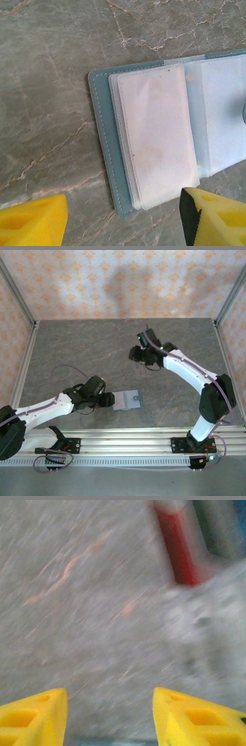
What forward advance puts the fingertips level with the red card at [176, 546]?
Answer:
About 16.9 centimetres.
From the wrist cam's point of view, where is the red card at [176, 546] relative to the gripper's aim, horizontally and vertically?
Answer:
It needs 7.5 centimetres to the right and 5.0 centimetres up.
